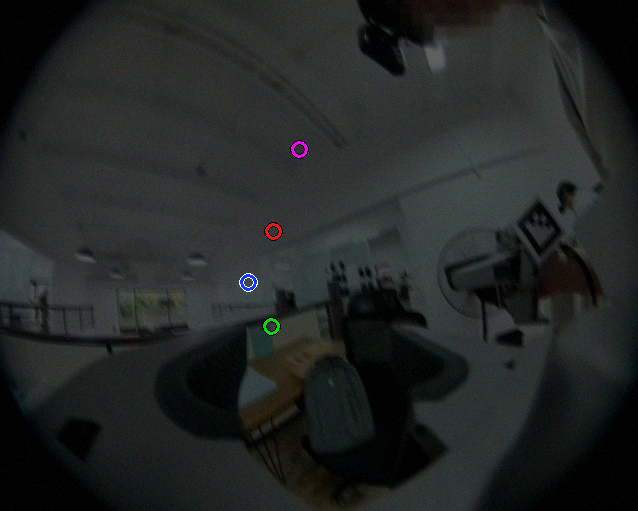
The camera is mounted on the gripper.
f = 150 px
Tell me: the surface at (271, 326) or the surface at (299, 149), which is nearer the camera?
The surface at (271, 326).

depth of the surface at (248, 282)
4.13 m.

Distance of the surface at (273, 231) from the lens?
3.21 m.

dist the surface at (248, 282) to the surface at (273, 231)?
1.98 m.

